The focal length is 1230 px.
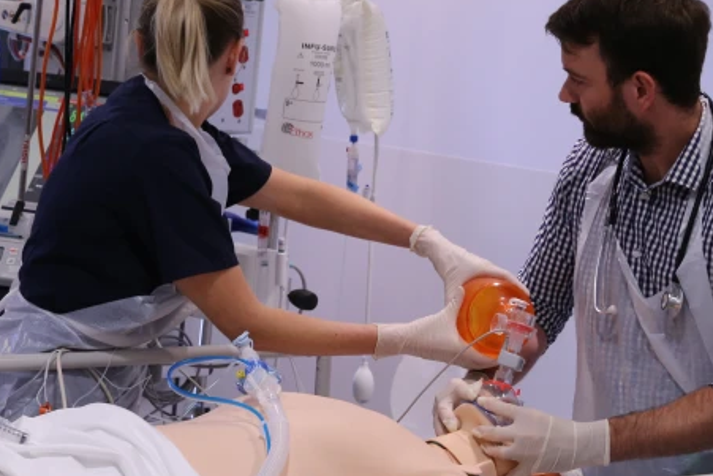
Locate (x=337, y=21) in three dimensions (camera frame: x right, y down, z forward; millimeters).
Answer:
(-53, -592, 3385)

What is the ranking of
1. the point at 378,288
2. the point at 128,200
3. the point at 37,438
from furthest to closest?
the point at 378,288
the point at 128,200
the point at 37,438

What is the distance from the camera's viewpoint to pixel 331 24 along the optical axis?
3376 mm

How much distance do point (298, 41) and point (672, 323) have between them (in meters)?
1.40

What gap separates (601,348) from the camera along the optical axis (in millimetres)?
2559

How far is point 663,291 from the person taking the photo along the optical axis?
2420 mm

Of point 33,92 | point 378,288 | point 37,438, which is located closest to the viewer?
point 37,438

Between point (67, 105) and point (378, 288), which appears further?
point (378, 288)

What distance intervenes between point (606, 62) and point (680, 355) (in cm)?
59

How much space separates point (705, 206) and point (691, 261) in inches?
4.3

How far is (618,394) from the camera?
252 centimetres

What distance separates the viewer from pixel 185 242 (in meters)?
2.23

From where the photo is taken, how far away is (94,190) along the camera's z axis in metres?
2.23

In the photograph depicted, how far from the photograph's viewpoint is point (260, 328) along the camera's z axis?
2.33m

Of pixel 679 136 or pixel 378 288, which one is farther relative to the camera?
pixel 378 288

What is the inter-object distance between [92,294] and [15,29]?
1.61 m

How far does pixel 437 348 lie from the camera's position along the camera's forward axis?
2.44 meters

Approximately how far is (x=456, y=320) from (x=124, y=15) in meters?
1.77

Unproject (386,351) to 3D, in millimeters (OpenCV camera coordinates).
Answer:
(59, 225, 2433)

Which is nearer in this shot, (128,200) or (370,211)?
(128,200)

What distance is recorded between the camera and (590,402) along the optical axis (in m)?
2.60

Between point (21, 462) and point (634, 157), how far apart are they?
138 cm

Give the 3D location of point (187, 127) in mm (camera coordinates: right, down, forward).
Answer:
(-323, -211, 2346)
